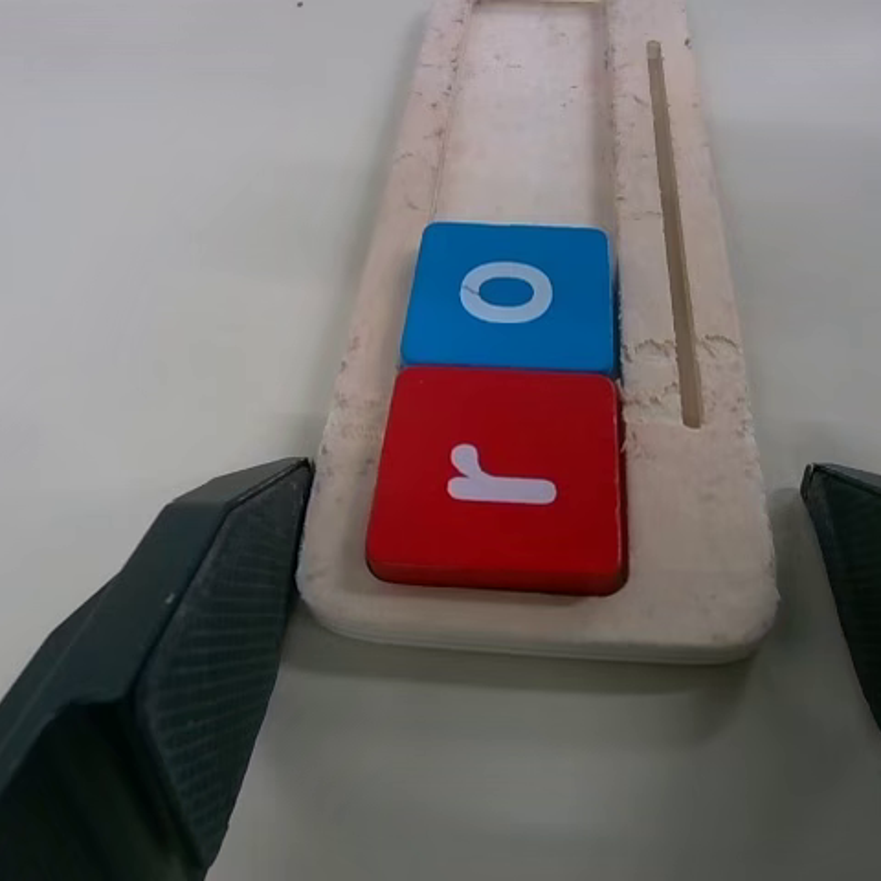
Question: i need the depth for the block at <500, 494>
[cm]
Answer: 8.8 centimetres

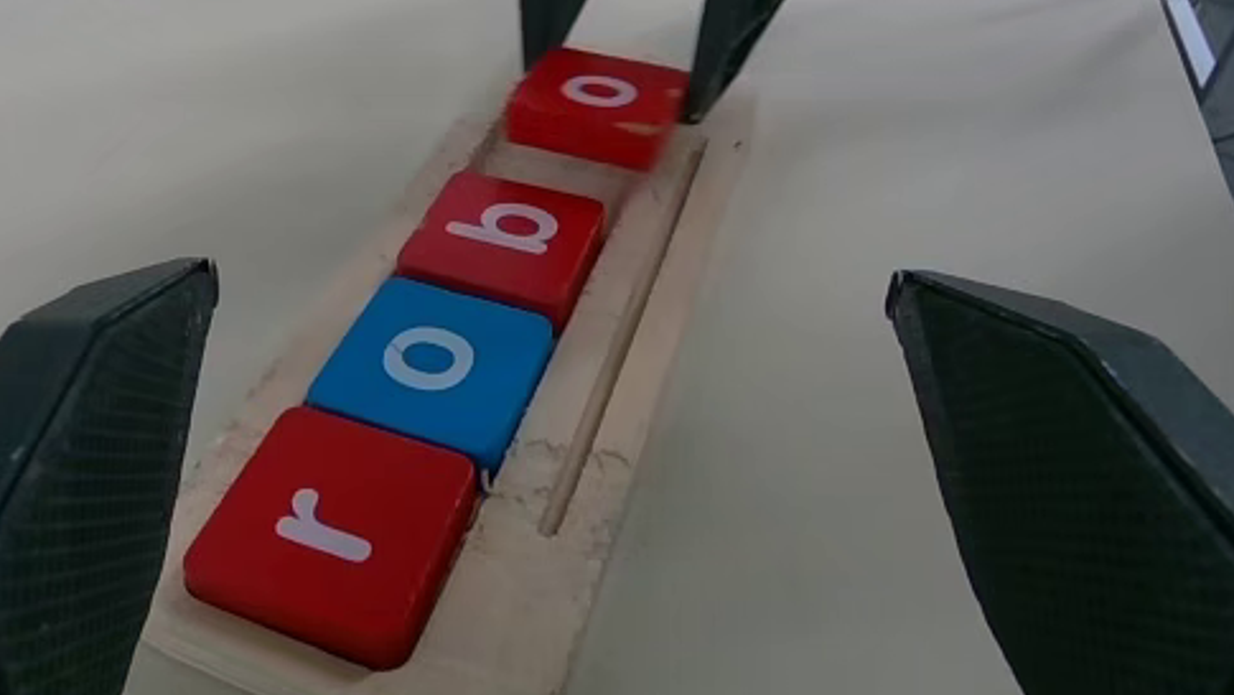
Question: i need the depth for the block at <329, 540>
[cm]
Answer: 12.5 centimetres

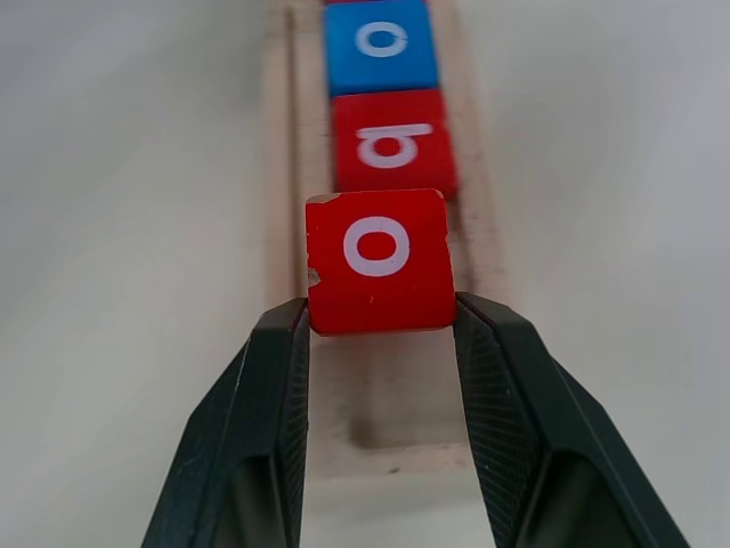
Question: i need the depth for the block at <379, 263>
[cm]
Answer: 9.5 centimetres

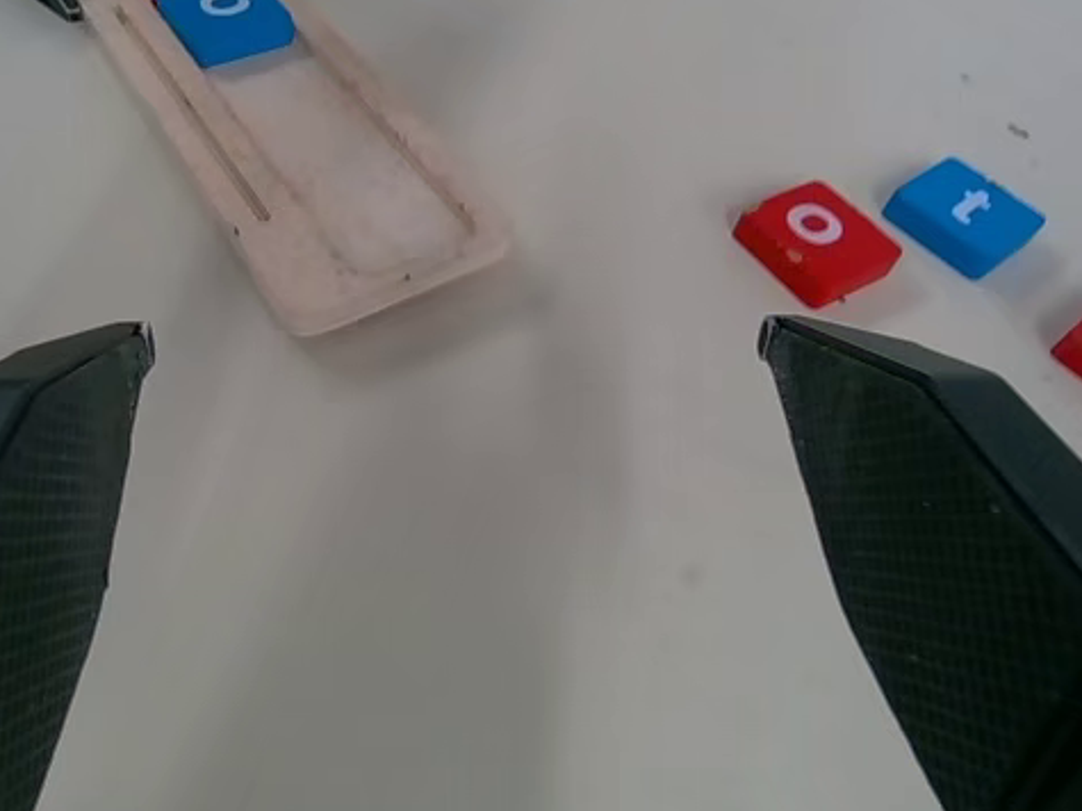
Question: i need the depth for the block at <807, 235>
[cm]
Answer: 23.5 centimetres

